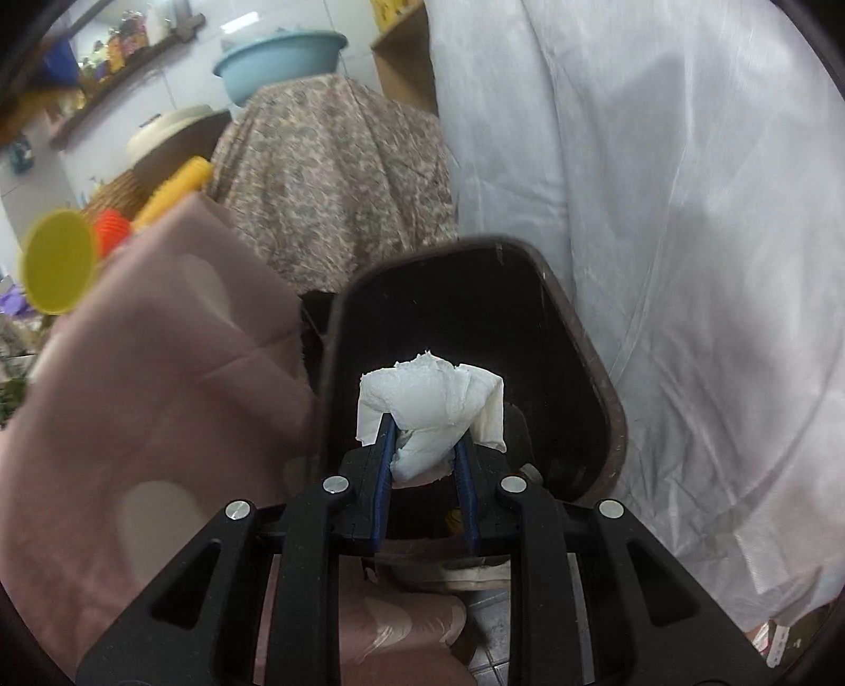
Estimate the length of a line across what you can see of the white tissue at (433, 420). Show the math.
Actual span ≈ 4.1 cm
Endpoints: (412, 361), (451, 468)
Span in pixels = sqrt((451 - 412)^2 + (468 - 361)^2) = 114 px
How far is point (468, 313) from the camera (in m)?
0.389
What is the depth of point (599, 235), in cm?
21.4
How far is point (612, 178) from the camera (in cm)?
17.6
